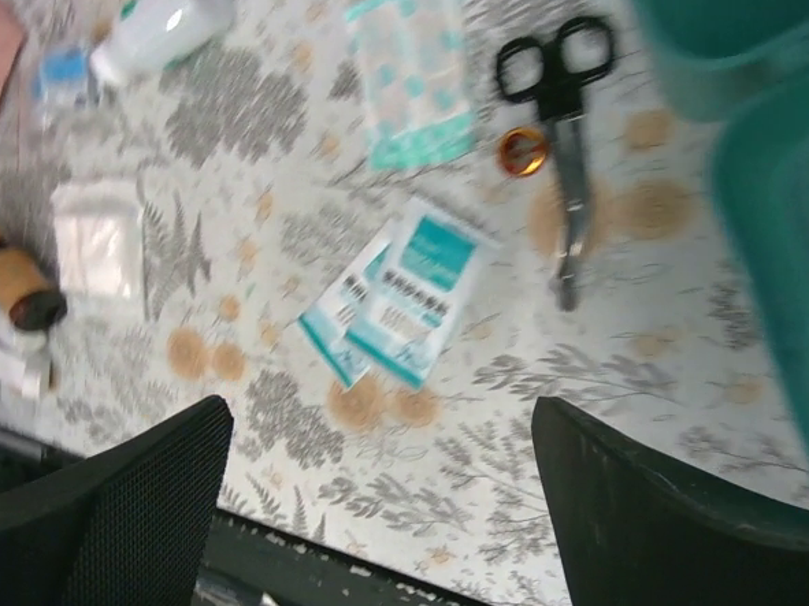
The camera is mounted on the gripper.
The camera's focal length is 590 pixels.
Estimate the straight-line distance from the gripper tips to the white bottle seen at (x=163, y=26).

328 mm

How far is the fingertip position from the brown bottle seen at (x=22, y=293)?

426 mm

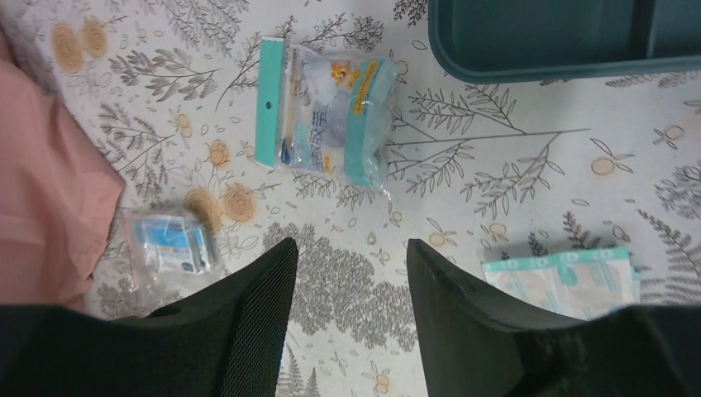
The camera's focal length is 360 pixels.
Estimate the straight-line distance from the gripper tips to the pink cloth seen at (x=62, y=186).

313 mm

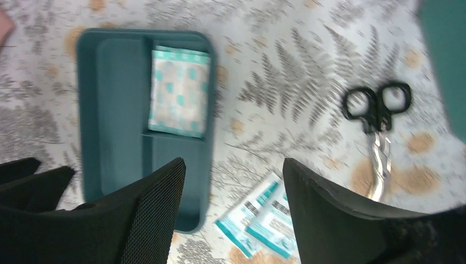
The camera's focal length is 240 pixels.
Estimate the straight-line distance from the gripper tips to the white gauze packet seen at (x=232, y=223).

156 mm

